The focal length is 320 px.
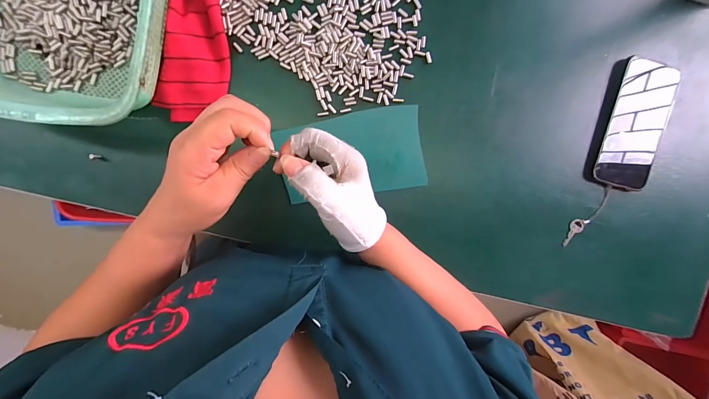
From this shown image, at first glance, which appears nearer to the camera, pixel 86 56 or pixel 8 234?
pixel 86 56

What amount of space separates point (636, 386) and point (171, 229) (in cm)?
128.6

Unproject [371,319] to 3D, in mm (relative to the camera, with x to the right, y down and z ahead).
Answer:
(13, 90, 242)

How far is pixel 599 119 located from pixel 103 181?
61.4cm

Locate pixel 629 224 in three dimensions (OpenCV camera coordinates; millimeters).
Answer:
(377, 34, 442)

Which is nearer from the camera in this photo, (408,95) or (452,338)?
(452,338)

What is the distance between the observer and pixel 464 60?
393 millimetres

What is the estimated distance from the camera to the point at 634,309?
463mm

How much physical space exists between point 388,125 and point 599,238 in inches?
12.92

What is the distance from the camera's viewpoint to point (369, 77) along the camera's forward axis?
1.265 ft

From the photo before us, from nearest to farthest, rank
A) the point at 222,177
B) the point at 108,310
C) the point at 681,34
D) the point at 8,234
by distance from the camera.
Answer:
the point at 222,177
the point at 108,310
the point at 681,34
the point at 8,234

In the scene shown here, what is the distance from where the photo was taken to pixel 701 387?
1.111 meters

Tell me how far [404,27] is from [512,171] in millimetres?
225

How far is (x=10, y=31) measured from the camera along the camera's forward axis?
0.342 m

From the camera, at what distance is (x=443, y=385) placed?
223 mm

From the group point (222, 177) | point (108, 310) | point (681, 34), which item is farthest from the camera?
point (681, 34)

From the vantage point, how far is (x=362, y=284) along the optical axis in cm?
27.5

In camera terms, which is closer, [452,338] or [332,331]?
[332,331]

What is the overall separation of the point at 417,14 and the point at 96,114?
0.353 metres

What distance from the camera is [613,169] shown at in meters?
0.411

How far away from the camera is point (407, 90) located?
1.295 ft

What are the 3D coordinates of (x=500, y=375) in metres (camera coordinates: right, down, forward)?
(0.127, 0.153, 0.280)

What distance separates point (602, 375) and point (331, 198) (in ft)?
3.948
